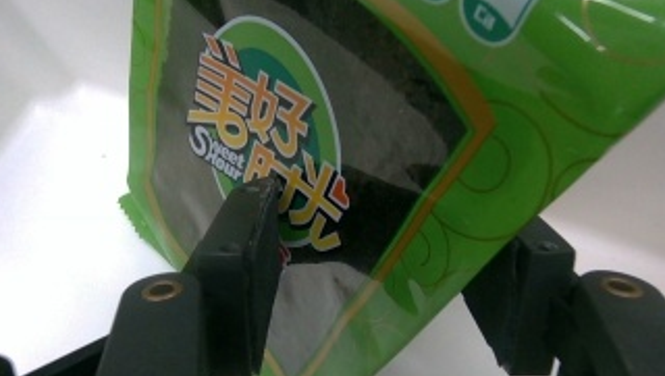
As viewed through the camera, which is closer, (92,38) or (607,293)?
(607,293)

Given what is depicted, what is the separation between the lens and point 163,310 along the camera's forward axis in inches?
2.56

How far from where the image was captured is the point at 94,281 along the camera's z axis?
0.548ft

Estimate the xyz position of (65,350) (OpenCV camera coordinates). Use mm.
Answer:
(-93, 57, 157)

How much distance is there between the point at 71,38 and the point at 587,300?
192mm

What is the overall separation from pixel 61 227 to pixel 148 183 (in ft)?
0.16

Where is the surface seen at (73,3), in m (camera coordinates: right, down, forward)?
(-0.089, -0.064, 0.158)

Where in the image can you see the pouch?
[337,158]

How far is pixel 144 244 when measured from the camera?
0.17 m

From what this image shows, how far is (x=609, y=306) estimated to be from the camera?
6.4 centimetres

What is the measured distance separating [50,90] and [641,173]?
224 millimetres

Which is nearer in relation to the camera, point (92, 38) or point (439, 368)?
point (439, 368)

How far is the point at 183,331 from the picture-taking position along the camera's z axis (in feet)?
0.20

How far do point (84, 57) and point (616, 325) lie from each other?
200mm

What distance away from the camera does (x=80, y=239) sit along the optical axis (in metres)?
0.17

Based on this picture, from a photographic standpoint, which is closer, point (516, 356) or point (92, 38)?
point (516, 356)

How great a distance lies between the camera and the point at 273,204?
0.296 feet

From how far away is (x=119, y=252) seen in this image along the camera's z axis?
6.73 inches
